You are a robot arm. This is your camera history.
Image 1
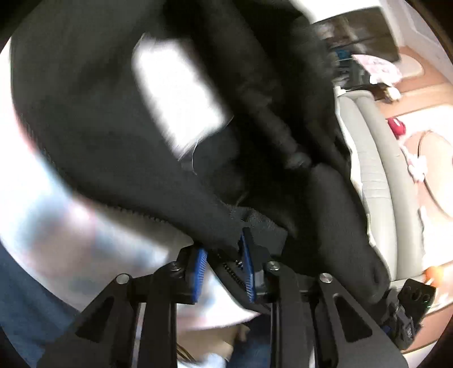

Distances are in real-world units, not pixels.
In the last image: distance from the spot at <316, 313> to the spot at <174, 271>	6.4 cm
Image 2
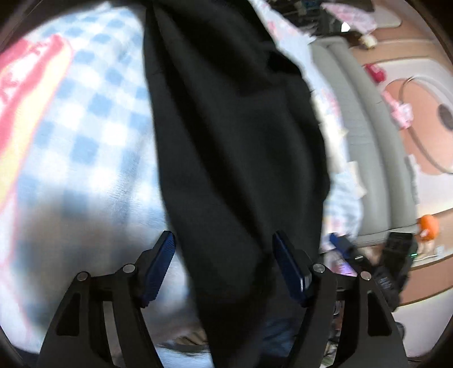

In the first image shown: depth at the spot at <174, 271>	7.1 cm
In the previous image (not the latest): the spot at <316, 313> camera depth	4.9 cm
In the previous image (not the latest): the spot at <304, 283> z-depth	6.4 cm
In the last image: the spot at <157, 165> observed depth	11.6 cm
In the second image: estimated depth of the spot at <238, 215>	12.5 cm
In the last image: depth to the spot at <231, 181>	12.5 cm
